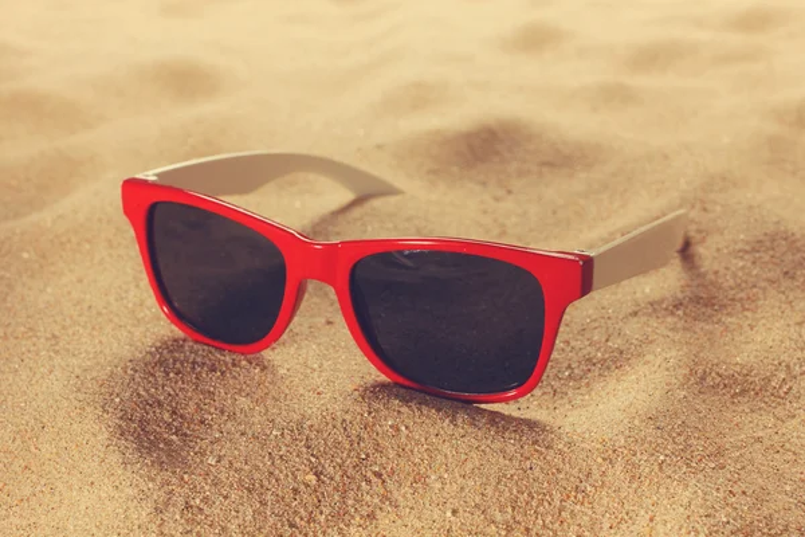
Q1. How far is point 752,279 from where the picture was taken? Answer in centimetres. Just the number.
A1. 38.2

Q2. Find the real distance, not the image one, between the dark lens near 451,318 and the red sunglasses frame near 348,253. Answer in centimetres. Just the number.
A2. 3.4

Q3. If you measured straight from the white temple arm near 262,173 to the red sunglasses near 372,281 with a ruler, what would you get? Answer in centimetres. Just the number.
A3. 10.8

